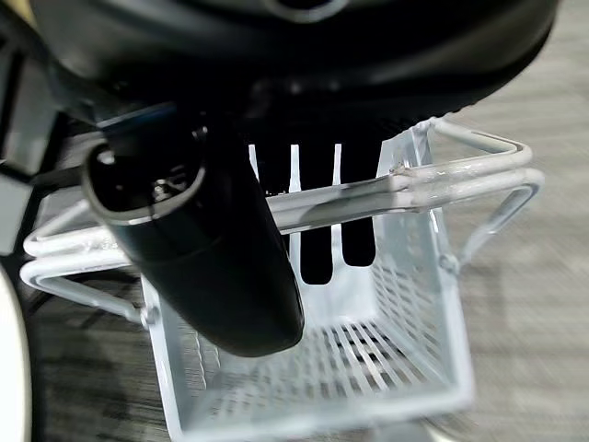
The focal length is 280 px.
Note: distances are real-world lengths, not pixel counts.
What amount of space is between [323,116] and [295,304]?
5.0cm

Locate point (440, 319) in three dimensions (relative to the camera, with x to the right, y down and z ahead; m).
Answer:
(0.136, 0.085, 0.264)

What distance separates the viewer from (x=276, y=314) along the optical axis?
0.072m

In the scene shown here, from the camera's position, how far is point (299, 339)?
0.282ft

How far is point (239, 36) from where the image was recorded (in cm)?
4.3

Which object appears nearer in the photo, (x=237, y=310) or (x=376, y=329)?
(x=237, y=310)

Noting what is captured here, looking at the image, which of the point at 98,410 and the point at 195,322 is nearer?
the point at 195,322

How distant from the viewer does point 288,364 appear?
0.342 m

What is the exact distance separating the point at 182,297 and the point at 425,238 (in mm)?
264

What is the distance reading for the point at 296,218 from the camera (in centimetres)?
10.9

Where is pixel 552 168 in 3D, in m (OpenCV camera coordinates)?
(0.554, -0.132, 0.603)

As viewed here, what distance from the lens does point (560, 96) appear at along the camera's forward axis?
644 mm

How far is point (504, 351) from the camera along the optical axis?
1.733 feet

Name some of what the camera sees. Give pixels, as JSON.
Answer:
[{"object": "basket", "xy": [405, 322]}]

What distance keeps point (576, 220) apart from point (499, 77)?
2.371 feet

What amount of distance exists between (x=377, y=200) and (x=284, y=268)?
5.4 centimetres

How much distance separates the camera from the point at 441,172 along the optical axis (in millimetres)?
120

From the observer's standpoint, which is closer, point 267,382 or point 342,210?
point 342,210
